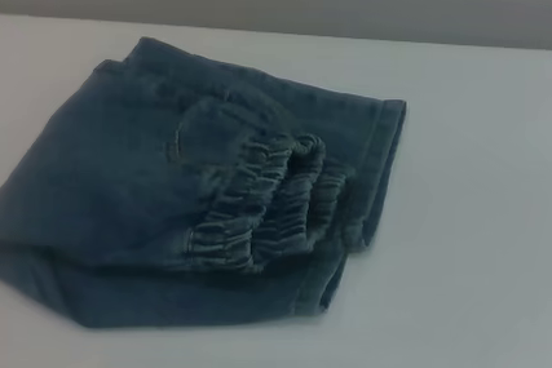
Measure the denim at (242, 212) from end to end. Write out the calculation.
Actual size: about 27.0 cm
Edge pixels: (23, 159), (369, 244)
Size in pixels = sqrt((369 - 23)^2 + (244 - 159)^2) = 356 px
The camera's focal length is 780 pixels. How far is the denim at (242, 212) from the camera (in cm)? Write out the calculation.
Depth = focal length * actual size / size in pixels = 780 * 27.0 / 356 = 59.2 cm
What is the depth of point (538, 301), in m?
0.556
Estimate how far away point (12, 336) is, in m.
0.545
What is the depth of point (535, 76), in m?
0.725
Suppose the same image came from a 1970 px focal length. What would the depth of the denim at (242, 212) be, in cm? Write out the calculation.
Depth = focal length * actual size / size in pixels = 1970 * 27.0 / 356 = 149.4 cm
